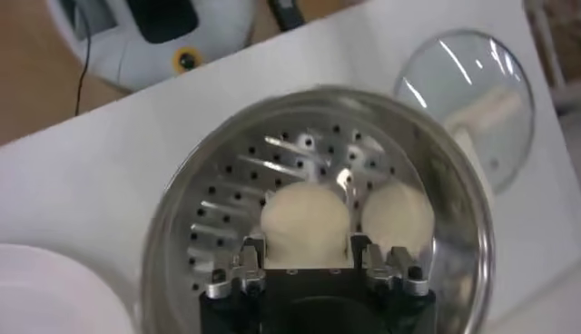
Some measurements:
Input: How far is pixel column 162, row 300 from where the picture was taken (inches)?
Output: ~9.9 inches.
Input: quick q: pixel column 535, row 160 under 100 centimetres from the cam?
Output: Yes.
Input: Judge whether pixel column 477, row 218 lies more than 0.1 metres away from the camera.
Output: Yes.
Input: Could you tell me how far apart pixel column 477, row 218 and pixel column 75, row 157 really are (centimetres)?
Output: ~46.4 centimetres.
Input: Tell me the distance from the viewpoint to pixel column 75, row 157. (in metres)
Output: ~0.381 metres.
